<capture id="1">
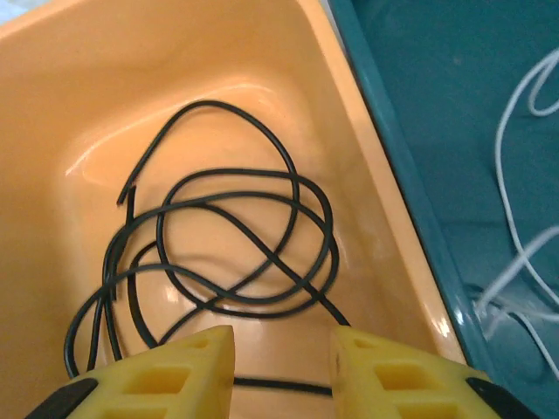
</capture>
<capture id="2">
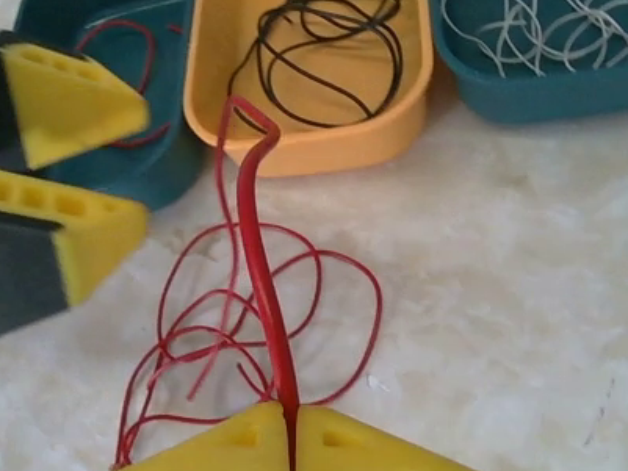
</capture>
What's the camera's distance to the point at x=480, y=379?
Estimated at 0.351 metres.
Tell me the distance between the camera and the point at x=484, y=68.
Estimated at 0.425 metres.
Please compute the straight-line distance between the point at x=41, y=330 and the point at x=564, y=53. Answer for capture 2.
About 0.408 metres.
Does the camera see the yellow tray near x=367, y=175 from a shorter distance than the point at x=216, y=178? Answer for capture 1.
yep
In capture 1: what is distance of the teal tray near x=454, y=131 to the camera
That's 0.150 metres.
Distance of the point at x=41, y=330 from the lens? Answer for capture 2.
Somewhere near 0.438 metres.
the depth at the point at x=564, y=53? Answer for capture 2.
The camera is 0.404 metres from the point at x=564, y=53.
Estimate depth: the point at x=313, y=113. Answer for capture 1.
Maybe 0.149 metres.
